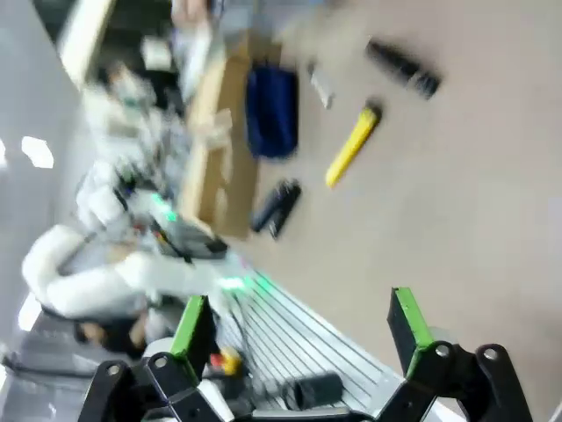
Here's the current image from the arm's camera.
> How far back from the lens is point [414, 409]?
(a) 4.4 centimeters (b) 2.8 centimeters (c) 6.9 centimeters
c
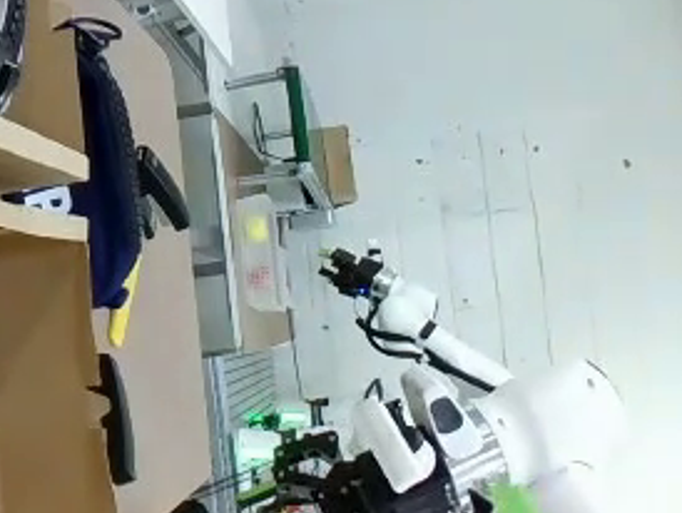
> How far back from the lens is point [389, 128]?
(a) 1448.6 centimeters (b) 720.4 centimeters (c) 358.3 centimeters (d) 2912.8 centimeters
c
